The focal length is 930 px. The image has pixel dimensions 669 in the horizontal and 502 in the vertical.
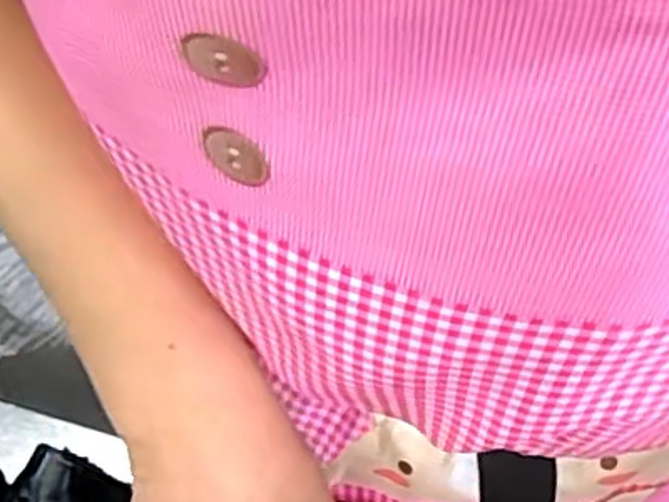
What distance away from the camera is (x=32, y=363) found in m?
0.975

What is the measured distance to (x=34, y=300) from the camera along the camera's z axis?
88.5 cm

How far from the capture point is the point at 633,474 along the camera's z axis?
377 mm

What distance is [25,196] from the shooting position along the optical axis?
32.4cm

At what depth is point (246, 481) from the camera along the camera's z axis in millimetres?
296

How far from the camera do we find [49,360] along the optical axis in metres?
0.985

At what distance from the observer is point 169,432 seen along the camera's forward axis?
0.302m

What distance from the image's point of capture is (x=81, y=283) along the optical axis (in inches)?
12.53

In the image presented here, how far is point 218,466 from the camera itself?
0.298 metres

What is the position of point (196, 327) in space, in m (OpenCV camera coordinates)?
(-0.046, 0.026, 0.311)
